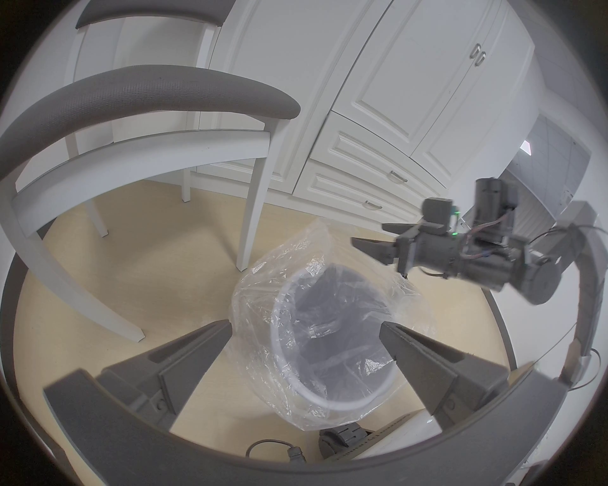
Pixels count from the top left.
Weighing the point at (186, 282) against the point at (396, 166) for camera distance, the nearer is the point at (186, 282).
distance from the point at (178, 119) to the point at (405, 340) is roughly 701 millimetres
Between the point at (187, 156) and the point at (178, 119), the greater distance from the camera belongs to the point at (178, 119).
